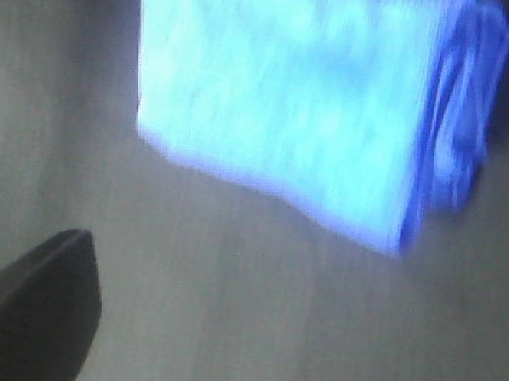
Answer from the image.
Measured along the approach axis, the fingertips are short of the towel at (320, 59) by 14.1 cm.
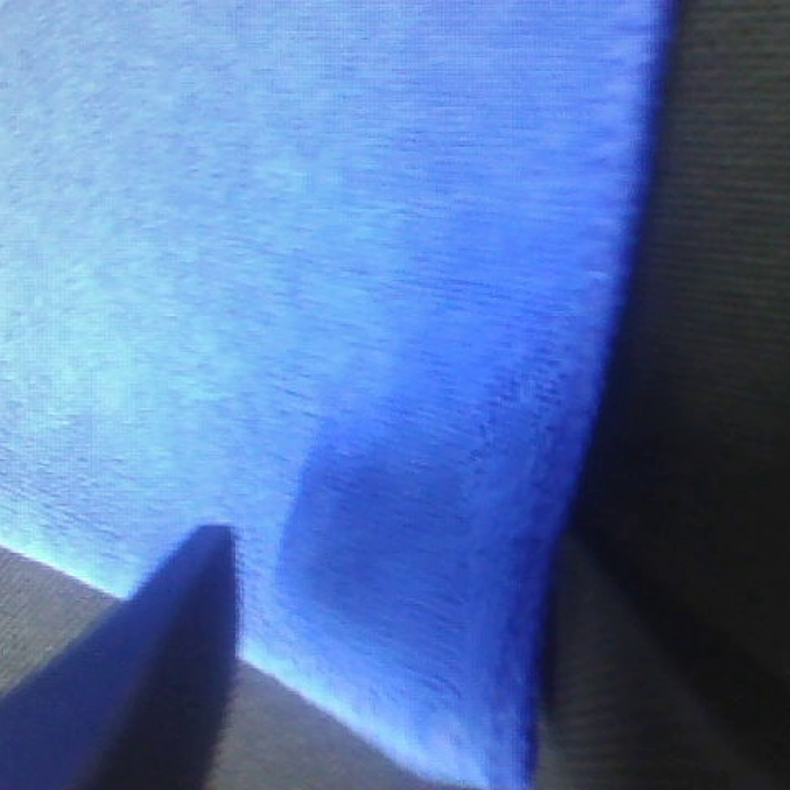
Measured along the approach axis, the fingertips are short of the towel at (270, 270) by 2.6 cm.
